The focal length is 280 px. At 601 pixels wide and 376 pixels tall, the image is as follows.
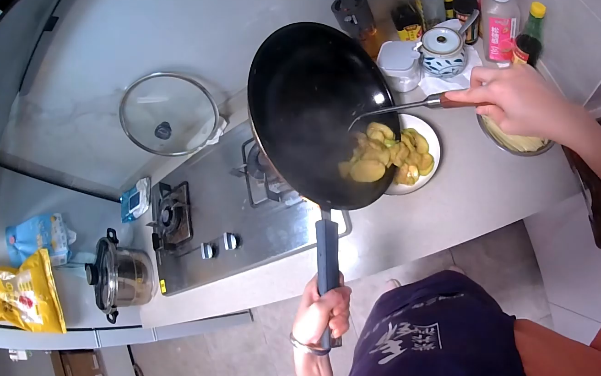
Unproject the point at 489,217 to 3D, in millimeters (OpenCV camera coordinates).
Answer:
(378, 55, 474)

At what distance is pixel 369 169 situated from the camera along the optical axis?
1.689ft

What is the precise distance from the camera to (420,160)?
21.08 inches

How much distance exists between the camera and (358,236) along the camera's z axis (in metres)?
0.582

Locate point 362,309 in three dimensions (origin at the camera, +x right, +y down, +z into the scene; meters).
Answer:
(0.305, 0.634, 1.344)

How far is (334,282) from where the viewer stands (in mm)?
353

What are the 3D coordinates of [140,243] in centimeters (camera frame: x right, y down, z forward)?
(-66.4, 20.4, 100.0)

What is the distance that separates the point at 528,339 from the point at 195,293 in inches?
33.13

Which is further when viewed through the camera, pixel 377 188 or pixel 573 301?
pixel 573 301

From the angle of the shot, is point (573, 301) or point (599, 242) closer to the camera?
point (599, 242)

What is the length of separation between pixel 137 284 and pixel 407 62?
3.394ft

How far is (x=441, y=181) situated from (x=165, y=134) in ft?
2.432

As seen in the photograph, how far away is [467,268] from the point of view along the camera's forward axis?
1160 millimetres

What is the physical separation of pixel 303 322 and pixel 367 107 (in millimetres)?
384

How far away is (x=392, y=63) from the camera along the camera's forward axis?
1.778 ft

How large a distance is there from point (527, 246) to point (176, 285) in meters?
1.586

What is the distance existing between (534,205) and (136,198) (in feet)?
4.376

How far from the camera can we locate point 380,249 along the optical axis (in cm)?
55.6

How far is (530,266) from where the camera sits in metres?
1.038

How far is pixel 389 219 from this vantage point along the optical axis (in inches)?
22.00
